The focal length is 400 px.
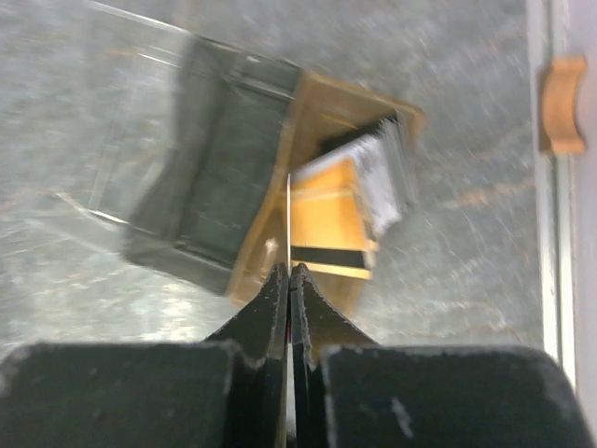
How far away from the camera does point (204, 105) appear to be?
1.100 feet

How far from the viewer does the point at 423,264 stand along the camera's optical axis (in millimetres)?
319

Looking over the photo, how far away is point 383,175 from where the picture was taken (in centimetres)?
25.6

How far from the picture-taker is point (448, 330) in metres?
0.319

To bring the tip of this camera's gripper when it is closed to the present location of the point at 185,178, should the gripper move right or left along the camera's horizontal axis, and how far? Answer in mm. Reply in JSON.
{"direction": "left", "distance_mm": 92}

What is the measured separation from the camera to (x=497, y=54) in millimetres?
311

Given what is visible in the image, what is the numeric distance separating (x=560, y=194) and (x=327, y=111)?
217 millimetres

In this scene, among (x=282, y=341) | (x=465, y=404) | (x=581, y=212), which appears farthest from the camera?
(x=581, y=212)

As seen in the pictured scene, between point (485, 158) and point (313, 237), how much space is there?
0.150 metres

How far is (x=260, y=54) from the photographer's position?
1.077 ft

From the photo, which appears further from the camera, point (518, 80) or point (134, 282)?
point (134, 282)

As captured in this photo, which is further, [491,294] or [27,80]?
[27,80]

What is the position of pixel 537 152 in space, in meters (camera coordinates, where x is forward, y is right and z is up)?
(0.314, 0.186, 0.056)

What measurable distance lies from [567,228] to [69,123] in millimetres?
444

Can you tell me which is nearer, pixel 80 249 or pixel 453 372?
pixel 453 372

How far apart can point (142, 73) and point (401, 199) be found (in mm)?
242

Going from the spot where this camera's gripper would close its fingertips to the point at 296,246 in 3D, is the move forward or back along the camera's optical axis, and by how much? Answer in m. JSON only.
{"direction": "forward", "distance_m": 0.150}

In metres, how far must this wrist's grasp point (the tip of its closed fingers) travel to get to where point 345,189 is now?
0.121

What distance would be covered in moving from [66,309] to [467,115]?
0.374m

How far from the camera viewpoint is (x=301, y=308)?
0.099 m

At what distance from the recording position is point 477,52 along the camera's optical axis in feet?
1.026

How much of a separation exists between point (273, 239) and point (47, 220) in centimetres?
20.4

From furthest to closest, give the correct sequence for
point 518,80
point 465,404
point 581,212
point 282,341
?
point 581,212 → point 518,80 → point 282,341 → point 465,404

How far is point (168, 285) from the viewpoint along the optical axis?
0.342 m

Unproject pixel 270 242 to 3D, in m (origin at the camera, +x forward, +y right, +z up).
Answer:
(0.328, -0.023, -0.015)

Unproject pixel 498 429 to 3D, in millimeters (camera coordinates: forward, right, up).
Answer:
(30, 15, -15)

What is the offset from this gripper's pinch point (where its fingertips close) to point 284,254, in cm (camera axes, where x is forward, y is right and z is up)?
(17.6, -0.8, -0.7)
